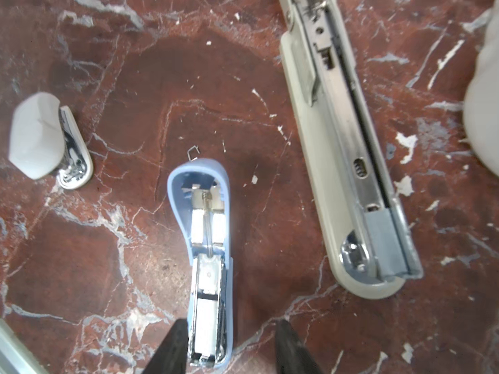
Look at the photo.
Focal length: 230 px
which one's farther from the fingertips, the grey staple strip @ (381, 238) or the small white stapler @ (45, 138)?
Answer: The small white stapler
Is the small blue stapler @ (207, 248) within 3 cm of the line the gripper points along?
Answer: Yep
